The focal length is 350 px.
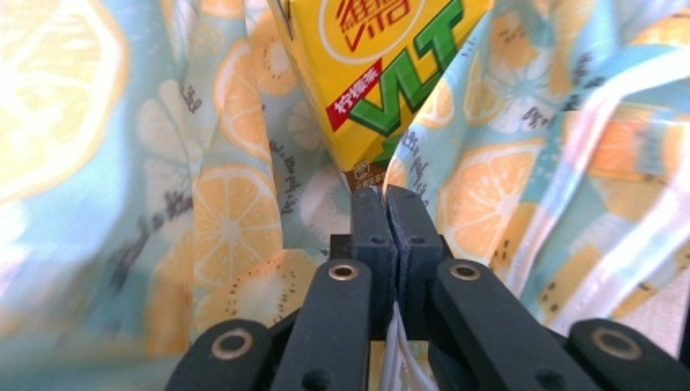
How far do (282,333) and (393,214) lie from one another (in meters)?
0.039

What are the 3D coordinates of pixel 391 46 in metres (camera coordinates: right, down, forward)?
(0.014, -0.046, 0.108)

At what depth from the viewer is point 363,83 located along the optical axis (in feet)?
0.368

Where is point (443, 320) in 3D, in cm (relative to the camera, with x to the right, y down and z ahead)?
(1.9, 2.4, 6.7)

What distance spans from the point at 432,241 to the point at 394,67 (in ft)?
0.211

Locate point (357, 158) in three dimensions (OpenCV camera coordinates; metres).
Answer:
(0.005, -0.015, 0.145)

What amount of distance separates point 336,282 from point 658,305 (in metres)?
0.124

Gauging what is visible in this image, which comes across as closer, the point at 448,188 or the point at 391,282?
the point at 391,282

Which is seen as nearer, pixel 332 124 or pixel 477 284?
pixel 477 284

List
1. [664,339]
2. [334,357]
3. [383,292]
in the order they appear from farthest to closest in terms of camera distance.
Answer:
1. [664,339]
2. [383,292]
3. [334,357]

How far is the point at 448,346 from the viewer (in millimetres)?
66

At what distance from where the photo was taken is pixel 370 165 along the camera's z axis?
5.99 inches

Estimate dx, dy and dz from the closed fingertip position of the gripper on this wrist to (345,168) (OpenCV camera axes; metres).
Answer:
(-0.009, -0.019, 0.036)

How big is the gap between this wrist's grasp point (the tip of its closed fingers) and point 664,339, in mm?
103

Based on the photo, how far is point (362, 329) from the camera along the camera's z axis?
56 millimetres

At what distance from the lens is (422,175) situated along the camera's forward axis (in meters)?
0.116

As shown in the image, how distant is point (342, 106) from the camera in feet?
0.378

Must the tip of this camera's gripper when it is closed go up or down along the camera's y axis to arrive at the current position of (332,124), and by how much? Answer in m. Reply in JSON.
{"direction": "up", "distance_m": 0.031}

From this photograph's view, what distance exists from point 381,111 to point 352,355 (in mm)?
81

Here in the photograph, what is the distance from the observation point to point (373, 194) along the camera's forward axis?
0.329ft

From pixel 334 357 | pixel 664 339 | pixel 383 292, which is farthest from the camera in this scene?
pixel 664 339

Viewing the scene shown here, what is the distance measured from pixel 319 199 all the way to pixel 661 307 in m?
0.140

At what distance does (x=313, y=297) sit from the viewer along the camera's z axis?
0.063 meters

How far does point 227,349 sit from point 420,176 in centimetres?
8.0

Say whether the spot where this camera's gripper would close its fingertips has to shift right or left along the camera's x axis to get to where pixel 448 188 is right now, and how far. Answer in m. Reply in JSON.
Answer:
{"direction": "right", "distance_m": 0.027}

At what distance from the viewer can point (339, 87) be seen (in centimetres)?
10.8
